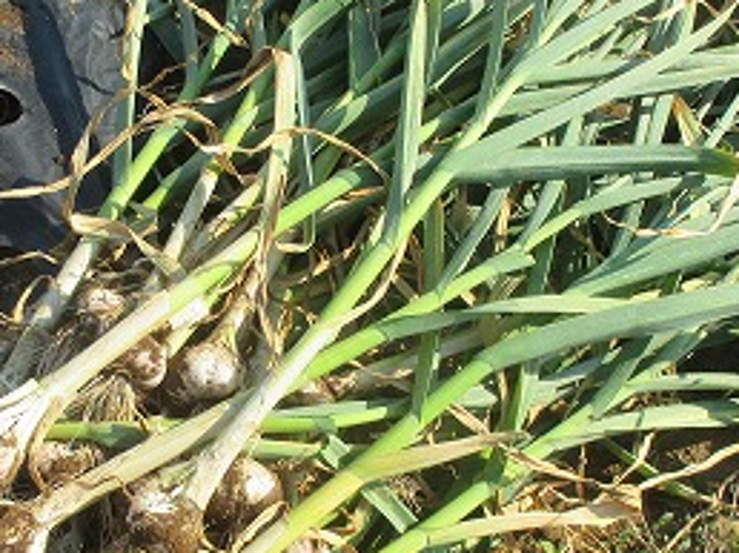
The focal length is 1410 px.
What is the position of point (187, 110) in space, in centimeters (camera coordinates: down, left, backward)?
(-21, 23, -176)

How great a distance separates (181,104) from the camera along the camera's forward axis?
76.0 inches

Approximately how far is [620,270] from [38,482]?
741 mm

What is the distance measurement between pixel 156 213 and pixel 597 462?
0.74 m

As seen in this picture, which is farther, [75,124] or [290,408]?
[75,124]

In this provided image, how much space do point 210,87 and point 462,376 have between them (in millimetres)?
746

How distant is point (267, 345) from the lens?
1730mm

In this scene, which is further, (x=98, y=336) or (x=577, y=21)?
(x=577, y=21)

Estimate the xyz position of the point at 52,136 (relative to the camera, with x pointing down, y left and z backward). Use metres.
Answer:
(-0.21, 0.47, -2.08)

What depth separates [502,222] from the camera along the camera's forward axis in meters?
1.82

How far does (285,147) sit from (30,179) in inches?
19.3

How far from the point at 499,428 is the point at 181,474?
17.0 inches

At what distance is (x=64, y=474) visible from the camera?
1.59m

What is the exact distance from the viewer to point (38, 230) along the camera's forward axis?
2.02 m

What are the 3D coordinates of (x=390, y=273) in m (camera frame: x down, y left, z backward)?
(0.00, -0.02, -1.68)

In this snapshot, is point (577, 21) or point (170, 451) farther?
point (577, 21)

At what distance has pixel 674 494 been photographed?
2061 mm

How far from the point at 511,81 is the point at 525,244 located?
20 cm

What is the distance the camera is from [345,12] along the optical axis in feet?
6.79

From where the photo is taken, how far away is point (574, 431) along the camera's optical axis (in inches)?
70.5

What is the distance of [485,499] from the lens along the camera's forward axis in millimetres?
1791
